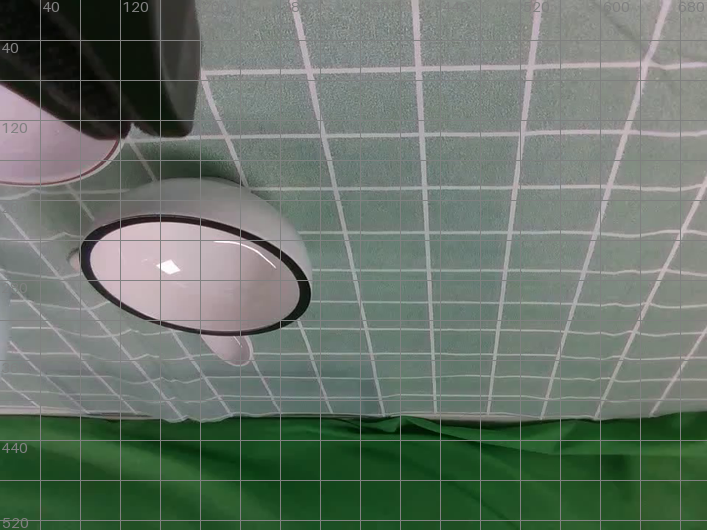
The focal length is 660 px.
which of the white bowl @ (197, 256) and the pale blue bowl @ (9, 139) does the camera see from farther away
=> The white bowl
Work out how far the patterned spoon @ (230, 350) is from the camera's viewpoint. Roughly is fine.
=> 494 millimeters
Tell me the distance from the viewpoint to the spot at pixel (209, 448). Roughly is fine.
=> 636 millimeters
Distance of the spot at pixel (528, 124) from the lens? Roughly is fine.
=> 304 millimeters
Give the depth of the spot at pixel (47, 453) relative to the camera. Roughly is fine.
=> 655 millimeters
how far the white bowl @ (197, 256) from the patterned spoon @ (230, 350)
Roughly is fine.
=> 139 millimeters
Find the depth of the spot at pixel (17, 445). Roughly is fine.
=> 663 millimeters
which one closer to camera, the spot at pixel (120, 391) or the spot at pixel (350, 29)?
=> The spot at pixel (350, 29)
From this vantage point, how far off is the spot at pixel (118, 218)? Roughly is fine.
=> 304 millimeters
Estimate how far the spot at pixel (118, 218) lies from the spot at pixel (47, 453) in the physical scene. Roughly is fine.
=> 444 millimeters
